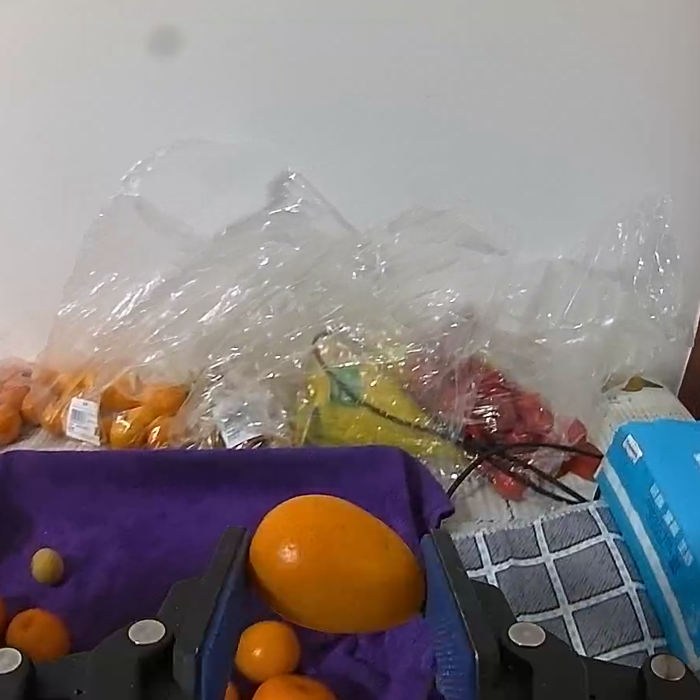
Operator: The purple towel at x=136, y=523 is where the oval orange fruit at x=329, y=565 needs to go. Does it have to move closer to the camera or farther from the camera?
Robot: farther
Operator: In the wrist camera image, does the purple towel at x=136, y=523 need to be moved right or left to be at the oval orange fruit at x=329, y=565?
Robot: right
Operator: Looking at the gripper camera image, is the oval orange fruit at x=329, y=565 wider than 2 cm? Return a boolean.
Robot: true
